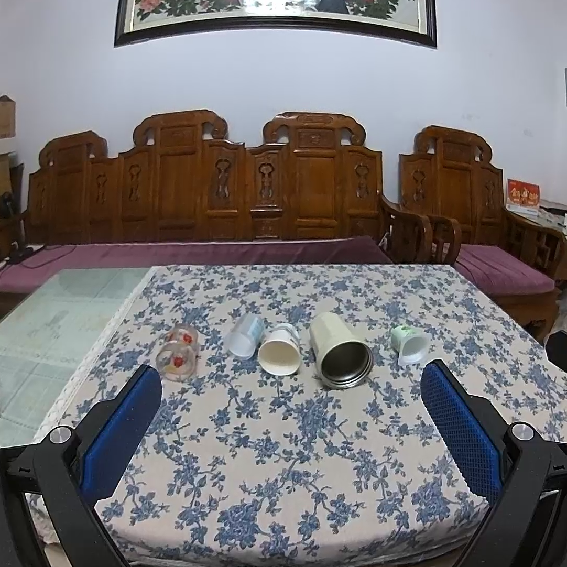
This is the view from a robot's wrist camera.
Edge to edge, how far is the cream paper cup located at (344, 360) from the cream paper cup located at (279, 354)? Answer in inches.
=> 0.8
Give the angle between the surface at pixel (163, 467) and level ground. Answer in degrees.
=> 0
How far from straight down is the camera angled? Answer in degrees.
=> 65
